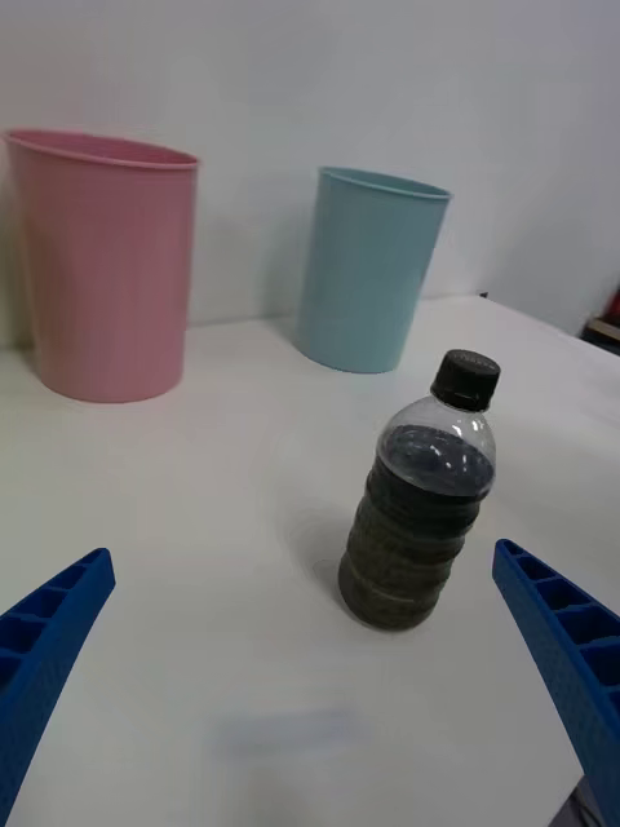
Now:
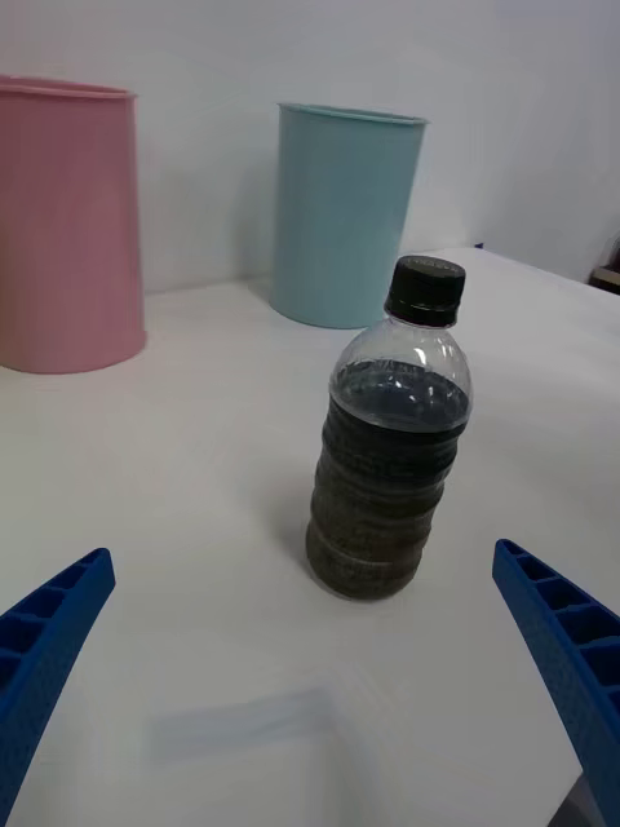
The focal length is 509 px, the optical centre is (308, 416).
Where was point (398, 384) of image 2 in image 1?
[437, 452]
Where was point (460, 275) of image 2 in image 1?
[496, 372]
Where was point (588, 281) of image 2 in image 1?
[583, 332]
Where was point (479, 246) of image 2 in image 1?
[484, 295]
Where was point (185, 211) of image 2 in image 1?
[223, 255]
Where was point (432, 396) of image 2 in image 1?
[465, 463]
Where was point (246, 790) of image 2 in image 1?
[296, 788]
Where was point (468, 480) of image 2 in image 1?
[476, 525]
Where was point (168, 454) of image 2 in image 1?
[211, 487]
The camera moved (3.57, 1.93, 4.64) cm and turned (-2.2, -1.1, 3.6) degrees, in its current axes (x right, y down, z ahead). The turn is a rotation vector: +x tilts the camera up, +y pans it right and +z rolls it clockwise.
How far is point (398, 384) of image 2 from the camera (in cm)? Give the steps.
Same point in image 1: (437, 452)
Lens distortion: small
Without the rotation = (437, 452) rotated by (2.2, 1.1, -3.6) degrees = (449, 424)
Shift in x = 449 - 398 = 51 px
Pixels from centre = 449 - 308 = 141 px
Depth = (focal length * move right - pixels from centre * move ahead) / shift = (509 * 3.57 - 141 * 4.64) / 51 = (1817.13 - 654.24) / 51 = 1162.89 / 51 = 22.8 cm
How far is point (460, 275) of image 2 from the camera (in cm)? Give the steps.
Same point in image 1: (496, 372)
Lens distortion: small
Without the rotation = (496, 372) rotated by (2.2, 1.1, -3.6) degrees = (504, 340)
Shift in y = 340 - 275 = 65 px
Pixels from centre = 340 - 416 = -76 px
Depth = (focal length * move down - pixels from centre * move ahead) / shift = (509 * 1.93 - (-76) * 4.64) / 65 = (982.37 - (-352.64)) / 65 = 1335.01 / 65 = 20.5 cm
